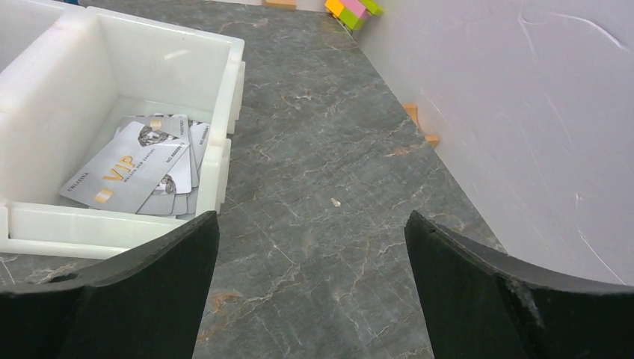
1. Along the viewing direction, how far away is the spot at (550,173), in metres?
0.300
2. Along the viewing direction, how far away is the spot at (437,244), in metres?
0.110
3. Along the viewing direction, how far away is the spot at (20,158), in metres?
0.180
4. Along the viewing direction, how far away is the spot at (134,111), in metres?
0.290
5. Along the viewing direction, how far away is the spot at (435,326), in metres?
0.113
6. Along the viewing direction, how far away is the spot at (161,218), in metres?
0.192
